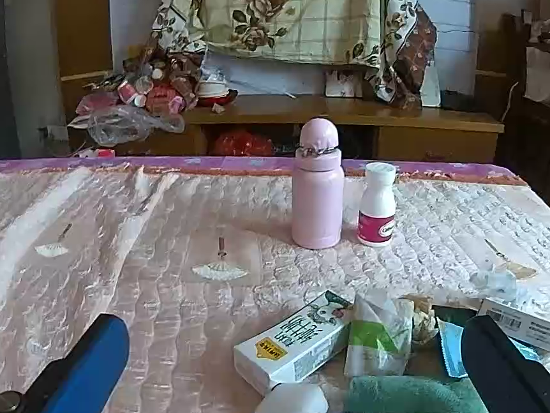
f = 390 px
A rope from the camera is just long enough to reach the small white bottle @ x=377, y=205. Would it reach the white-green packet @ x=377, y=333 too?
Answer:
yes
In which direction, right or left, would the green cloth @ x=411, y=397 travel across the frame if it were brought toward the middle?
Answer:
left
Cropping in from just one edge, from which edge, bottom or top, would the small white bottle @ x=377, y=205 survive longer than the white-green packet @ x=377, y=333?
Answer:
bottom
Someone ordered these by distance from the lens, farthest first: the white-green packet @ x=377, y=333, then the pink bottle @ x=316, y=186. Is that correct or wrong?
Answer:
wrong
